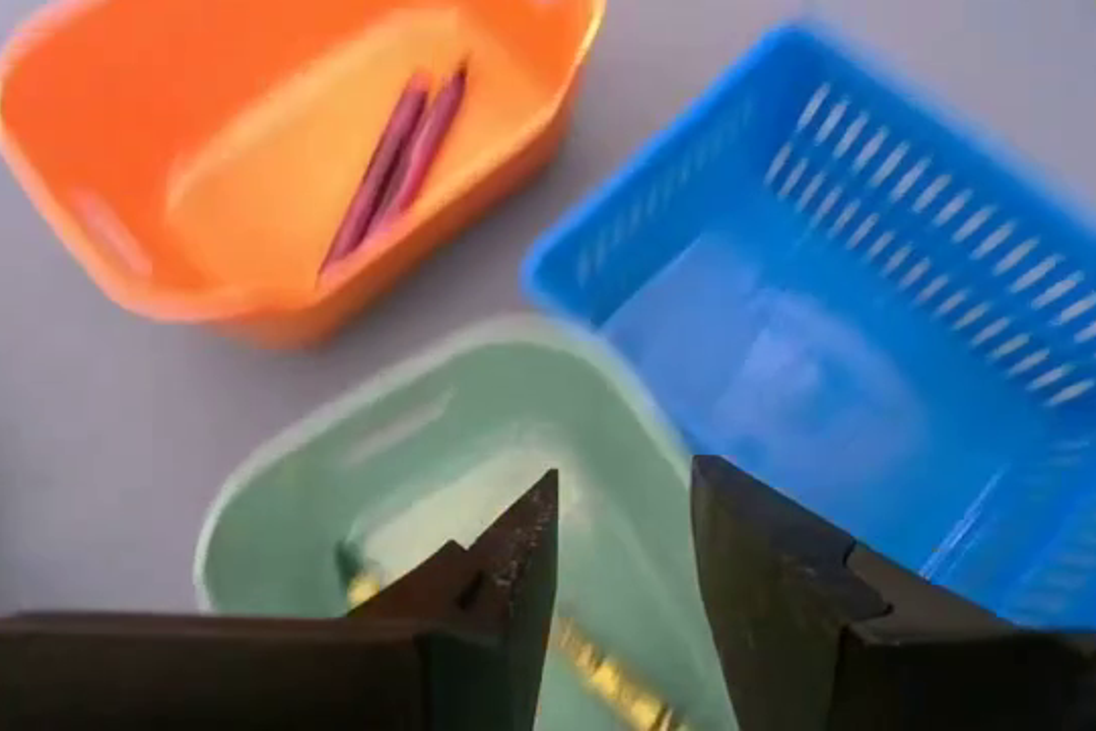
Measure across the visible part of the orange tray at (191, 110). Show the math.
Actual span ≈ 14.2 cm
Opposite edges: (15, 172), (534, 172)
Span in the image = 534 − 15 = 519 px
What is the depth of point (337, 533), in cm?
18.8
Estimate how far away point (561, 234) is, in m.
0.163
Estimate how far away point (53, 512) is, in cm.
20.2
